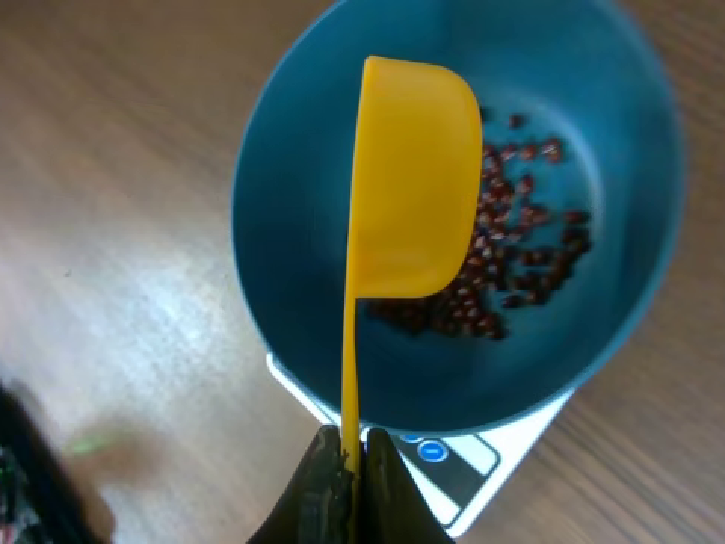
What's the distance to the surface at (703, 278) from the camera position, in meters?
0.214
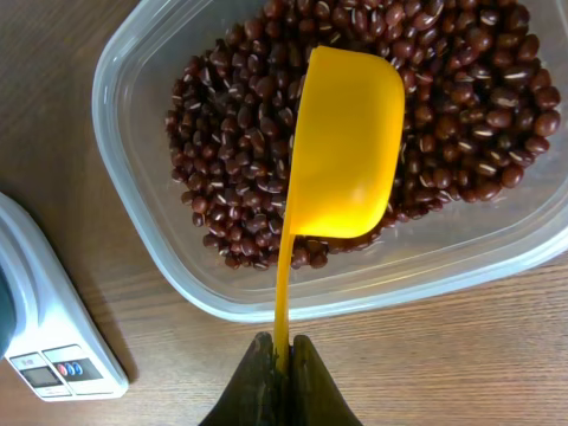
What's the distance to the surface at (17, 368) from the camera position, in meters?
0.397
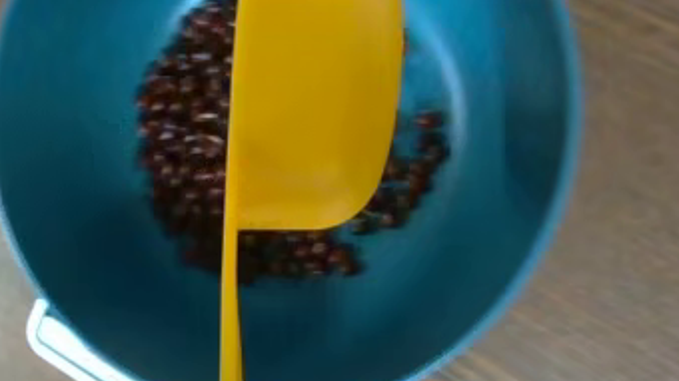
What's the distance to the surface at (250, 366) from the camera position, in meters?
0.202
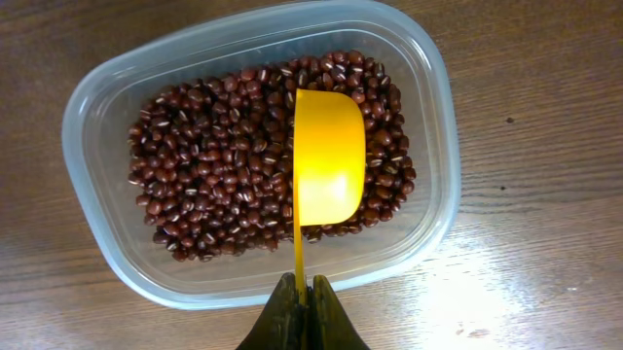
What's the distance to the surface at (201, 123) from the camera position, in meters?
0.151
